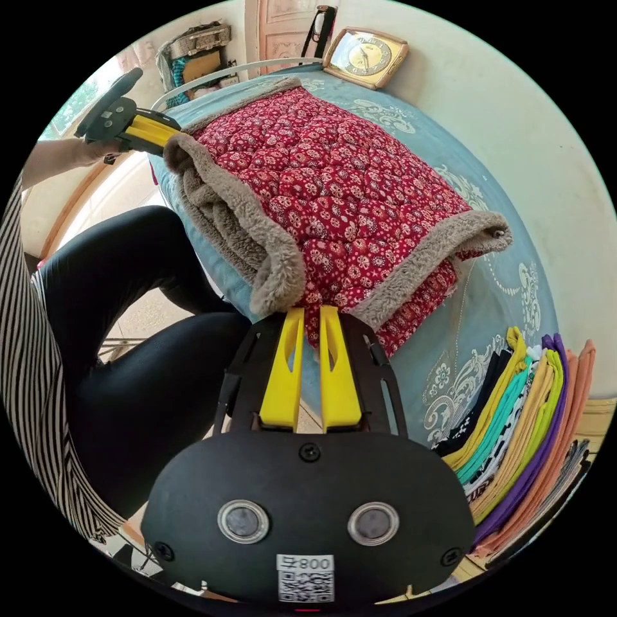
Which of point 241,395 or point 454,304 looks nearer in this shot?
point 241,395

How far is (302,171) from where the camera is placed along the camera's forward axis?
0.167m

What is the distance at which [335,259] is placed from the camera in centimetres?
17.0

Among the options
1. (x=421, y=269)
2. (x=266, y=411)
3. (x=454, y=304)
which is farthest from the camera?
(x=454, y=304)

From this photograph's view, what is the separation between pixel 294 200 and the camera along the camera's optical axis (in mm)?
166

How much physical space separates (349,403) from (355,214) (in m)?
0.181

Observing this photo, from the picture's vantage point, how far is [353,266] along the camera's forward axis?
0.172 m

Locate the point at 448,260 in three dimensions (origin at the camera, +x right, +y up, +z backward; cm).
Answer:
(17.5, 6.8, -18.4)

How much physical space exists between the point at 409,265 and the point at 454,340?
16.6cm

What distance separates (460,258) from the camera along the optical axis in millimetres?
187

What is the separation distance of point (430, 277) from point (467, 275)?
15.1 centimetres

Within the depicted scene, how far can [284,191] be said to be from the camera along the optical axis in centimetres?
16.5

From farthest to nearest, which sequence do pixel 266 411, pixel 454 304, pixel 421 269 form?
pixel 454 304, pixel 421 269, pixel 266 411

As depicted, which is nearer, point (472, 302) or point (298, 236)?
point (298, 236)

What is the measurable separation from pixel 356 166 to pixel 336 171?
29 millimetres

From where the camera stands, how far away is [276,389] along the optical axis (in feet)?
0.226

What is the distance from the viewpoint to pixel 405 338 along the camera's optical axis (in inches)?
7.78

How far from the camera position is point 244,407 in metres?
0.061

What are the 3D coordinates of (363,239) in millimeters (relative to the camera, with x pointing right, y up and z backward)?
(55, 78, -176)

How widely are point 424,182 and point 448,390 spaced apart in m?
0.310

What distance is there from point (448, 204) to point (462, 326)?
0.619 feet

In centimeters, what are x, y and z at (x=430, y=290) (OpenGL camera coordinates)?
(14.3, 2.8, -18.8)

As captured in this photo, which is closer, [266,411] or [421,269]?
[266,411]
